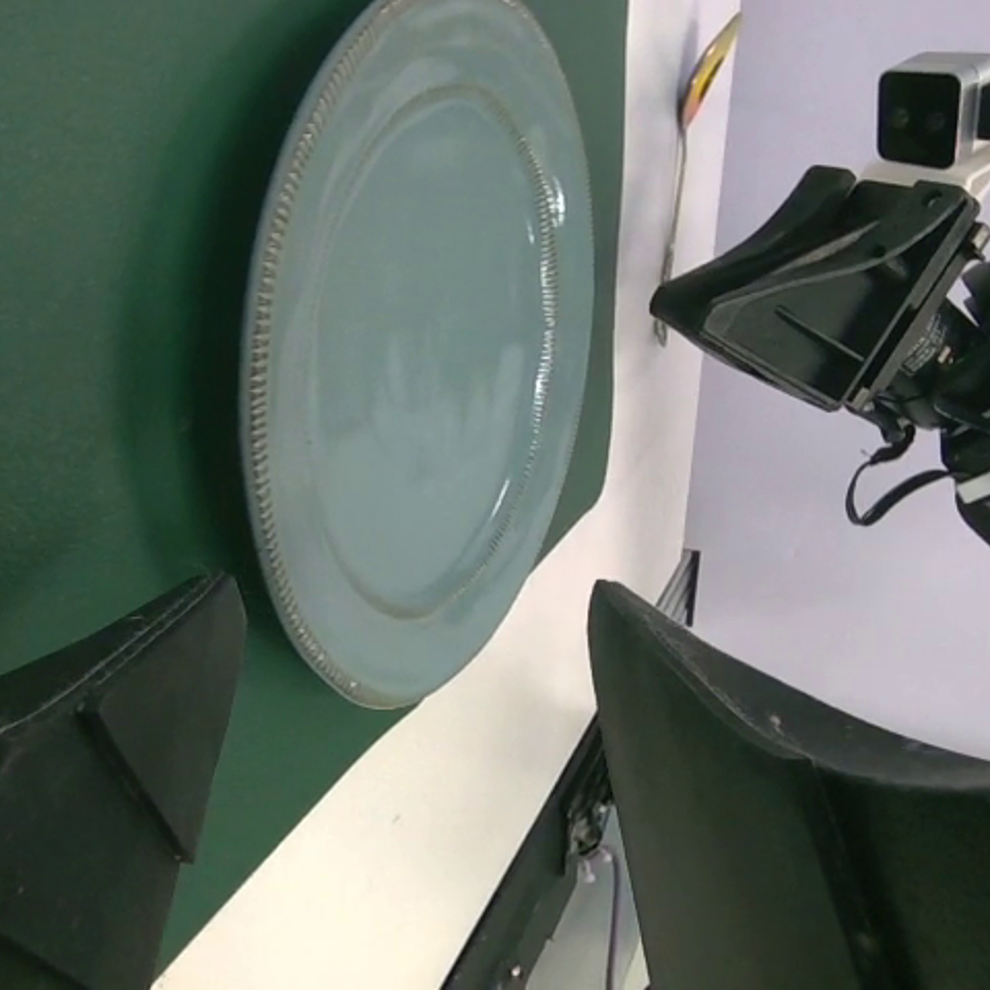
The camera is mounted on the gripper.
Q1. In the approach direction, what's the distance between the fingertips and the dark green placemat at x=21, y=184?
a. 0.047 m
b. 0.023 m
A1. a

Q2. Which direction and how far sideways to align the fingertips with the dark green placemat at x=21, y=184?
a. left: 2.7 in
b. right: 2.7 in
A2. a

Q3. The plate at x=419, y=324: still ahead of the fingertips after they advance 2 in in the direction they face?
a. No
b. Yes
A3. b

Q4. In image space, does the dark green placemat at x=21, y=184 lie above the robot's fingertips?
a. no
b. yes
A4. b

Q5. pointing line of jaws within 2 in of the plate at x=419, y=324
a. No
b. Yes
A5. b

